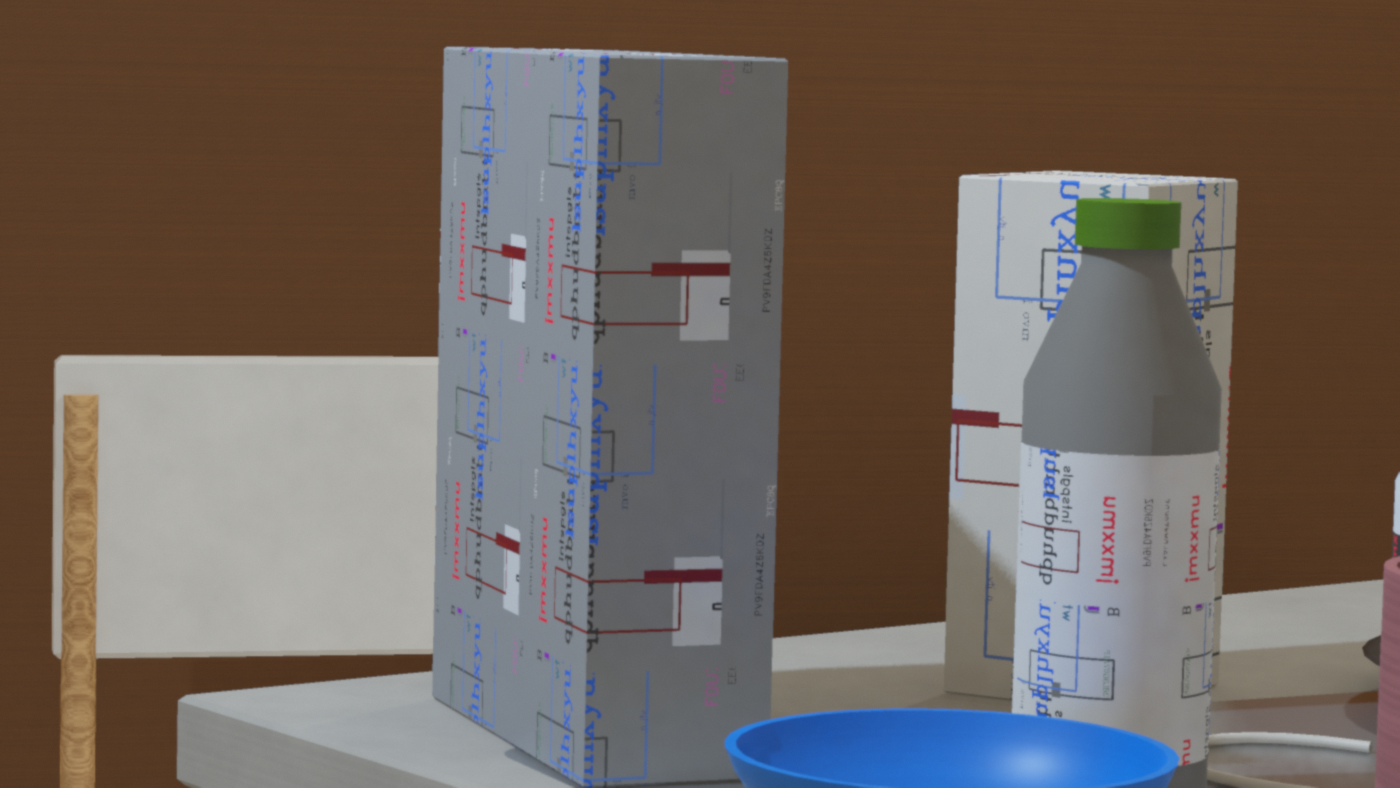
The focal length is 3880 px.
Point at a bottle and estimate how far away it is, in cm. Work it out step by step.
Location: (1121, 495)
Opposite edges: (1109, 726), (1129, 198)
Span in the image = sqrt((1129 - 1109)^2 + (726 - 198)^2) = 528 px
Real span ≈ 14.9 cm
Depth = focal length * real span / span in the image = 3880 * 14.9 / 528 = 109.5 cm
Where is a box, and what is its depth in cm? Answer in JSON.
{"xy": [609, 404], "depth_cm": 111.6}
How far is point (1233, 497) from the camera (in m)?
4.102
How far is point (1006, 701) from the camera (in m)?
1.290
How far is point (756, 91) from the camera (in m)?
1.122
